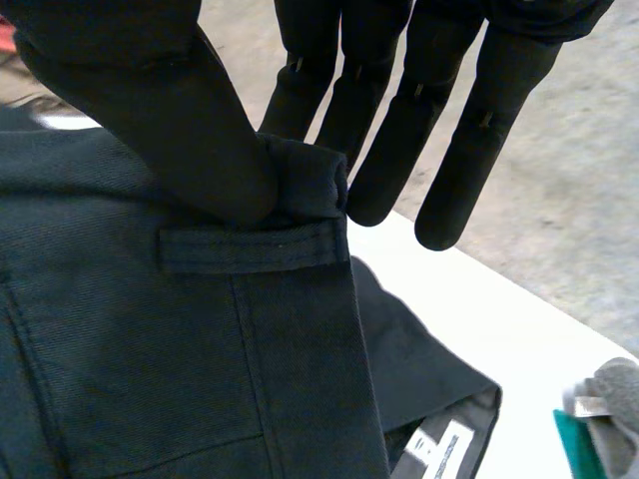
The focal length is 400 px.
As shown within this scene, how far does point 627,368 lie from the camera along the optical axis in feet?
1.10

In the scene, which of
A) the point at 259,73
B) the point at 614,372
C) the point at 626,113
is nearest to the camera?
the point at 614,372

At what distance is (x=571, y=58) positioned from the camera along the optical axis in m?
0.52

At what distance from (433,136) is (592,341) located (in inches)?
14.92

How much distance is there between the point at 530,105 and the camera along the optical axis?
548 mm

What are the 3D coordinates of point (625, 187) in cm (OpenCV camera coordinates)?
(42.5, -6.8, 53.5)

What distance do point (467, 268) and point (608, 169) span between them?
231mm

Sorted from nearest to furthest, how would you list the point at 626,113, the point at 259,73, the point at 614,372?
1. the point at 614,372
2. the point at 626,113
3. the point at 259,73

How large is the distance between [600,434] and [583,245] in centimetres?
33.8

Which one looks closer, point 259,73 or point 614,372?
point 614,372

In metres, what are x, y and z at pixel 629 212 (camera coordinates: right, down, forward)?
(0.436, -0.034, 0.542)

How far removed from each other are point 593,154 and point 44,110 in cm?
68.9

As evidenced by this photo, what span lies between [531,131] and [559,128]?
35 millimetres

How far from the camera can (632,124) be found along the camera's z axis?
1.675ft

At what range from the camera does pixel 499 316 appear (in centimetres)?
51.8

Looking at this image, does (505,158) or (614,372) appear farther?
(505,158)

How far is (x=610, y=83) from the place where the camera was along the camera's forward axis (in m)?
0.51

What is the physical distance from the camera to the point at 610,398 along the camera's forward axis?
334mm

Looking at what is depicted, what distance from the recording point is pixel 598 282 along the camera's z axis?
585 mm

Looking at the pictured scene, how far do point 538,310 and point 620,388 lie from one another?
0.820 feet

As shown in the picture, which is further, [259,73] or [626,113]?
[259,73]

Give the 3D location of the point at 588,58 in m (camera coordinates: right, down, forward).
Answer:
(0.355, -0.232, 0.508)

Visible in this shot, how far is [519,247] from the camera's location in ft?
2.02
